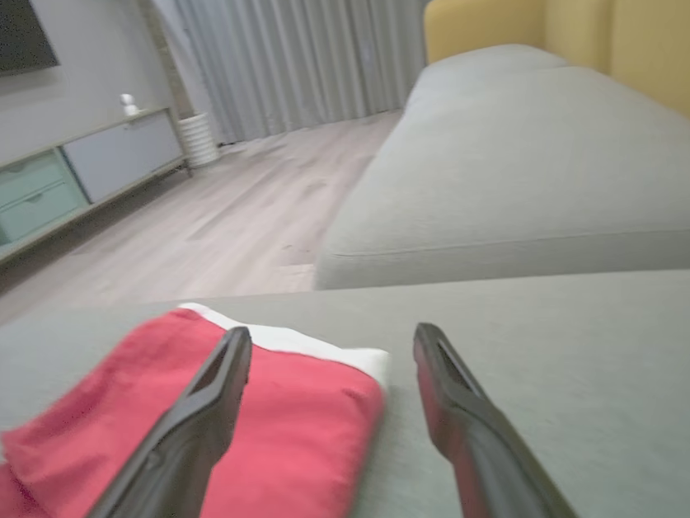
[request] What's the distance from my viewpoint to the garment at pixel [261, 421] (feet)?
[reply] I'd say 0.6 feet.
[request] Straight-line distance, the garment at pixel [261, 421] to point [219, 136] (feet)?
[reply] Somewhere around 13.7 feet.
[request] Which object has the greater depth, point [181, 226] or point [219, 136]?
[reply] Point [219, 136], I'd say.
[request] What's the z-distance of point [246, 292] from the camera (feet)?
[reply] It's roughly 4.0 feet from the lens.
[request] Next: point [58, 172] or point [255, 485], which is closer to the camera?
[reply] Point [255, 485] is nearer the lens.
